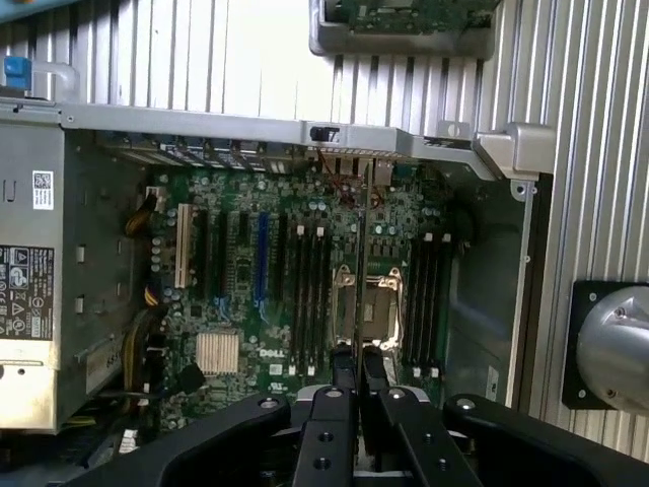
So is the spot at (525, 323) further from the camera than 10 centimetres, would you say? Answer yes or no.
yes
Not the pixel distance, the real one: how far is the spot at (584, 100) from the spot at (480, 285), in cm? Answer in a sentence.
The real-world distance between the spot at (584, 100) and the spot at (480, 285) is approximately 26.8 centimetres.
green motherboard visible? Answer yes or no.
yes
